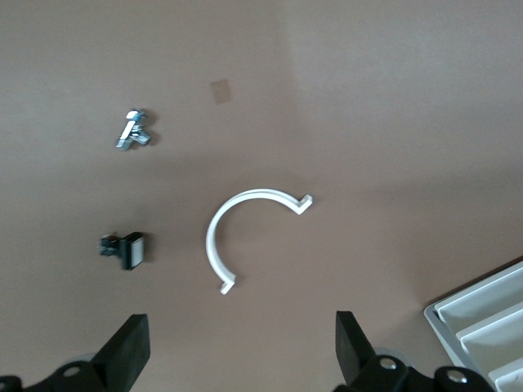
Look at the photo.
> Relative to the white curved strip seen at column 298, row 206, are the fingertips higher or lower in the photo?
lower
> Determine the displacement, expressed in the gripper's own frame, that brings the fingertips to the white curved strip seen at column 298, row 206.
right 59 millimeters, up 27 millimeters, forward 290 millimeters
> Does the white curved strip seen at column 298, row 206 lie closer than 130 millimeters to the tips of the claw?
no
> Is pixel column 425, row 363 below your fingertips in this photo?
yes
